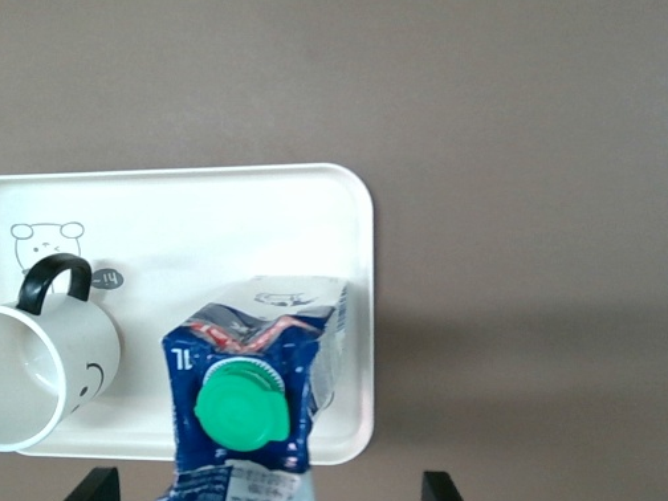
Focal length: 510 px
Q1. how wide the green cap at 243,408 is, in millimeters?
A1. 31 millimeters

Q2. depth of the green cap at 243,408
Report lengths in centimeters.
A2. 17.7 centimeters

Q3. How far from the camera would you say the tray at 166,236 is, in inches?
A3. 15.0 inches

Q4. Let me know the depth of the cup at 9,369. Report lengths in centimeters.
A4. 38.1 centimeters

